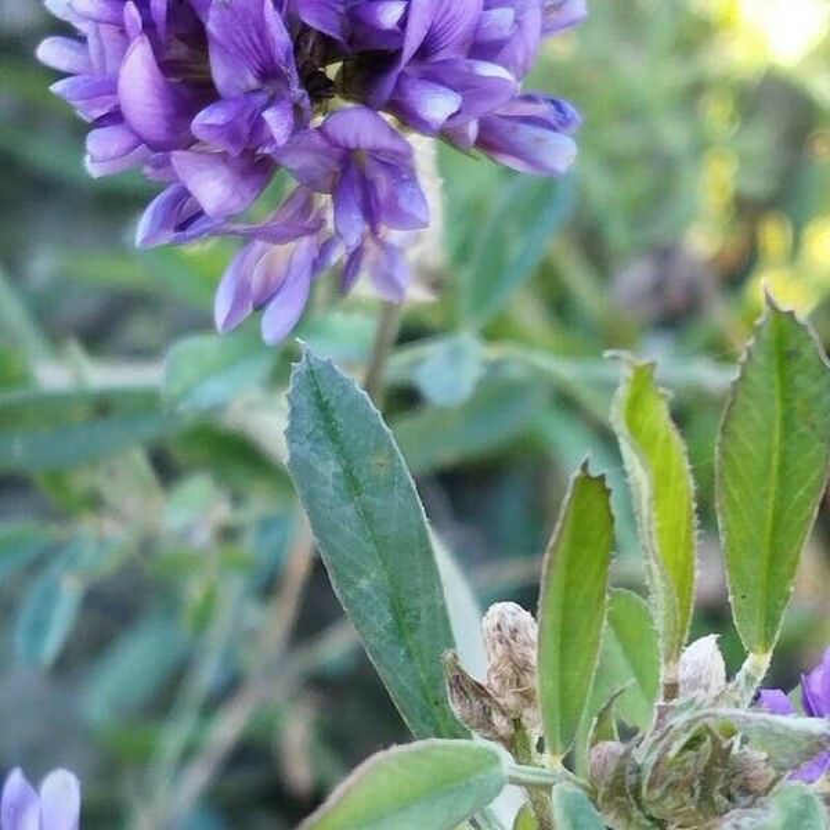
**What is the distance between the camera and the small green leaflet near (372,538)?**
About 4.4 inches.

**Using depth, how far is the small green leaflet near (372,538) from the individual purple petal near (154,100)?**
Close to 1.0 inches.

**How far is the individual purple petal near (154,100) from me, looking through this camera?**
I'd estimate 4.5 inches.

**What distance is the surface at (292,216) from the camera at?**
About 4.8 inches.

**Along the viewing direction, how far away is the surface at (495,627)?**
Somewhere near 4.2 inches.

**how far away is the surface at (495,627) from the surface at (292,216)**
My estimate is 1.1 inches.

